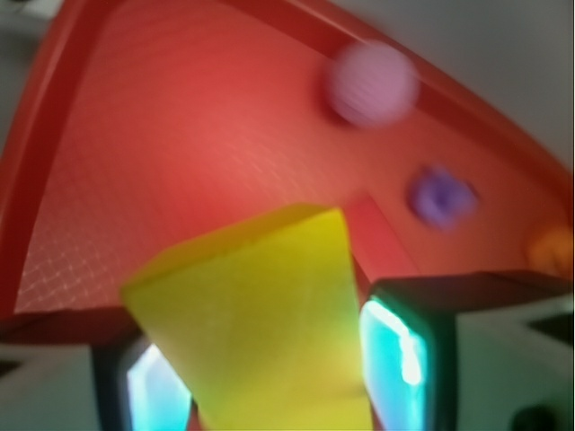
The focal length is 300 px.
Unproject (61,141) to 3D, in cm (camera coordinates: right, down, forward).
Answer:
(-10.2, -3.8, 13.6)

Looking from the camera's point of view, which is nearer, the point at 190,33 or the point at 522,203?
the point at 190,33

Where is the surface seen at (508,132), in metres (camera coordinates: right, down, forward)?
(0.143, -0.053, 0.168)

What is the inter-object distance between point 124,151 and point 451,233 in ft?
0.660

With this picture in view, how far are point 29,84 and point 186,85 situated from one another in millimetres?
69

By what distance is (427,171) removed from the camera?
0.583 feet

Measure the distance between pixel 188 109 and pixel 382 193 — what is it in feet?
0.386

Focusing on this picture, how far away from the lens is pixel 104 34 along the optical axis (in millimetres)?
131

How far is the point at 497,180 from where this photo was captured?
19.0 cm

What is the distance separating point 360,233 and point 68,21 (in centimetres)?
17.6

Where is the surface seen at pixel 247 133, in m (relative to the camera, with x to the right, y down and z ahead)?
(-0.013, -0.045, 0.153)

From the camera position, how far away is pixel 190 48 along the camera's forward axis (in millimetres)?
140

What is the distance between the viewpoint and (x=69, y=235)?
0.477ft

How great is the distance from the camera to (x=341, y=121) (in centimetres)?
16.2

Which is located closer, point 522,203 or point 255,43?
point 255,43

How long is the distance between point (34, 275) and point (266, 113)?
0.483 ft

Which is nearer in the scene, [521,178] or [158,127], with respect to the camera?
[158,127]

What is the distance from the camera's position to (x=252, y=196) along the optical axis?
160 mm

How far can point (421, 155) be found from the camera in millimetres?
175

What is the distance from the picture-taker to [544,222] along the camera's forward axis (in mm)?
208

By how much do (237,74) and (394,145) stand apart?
0.096 metres
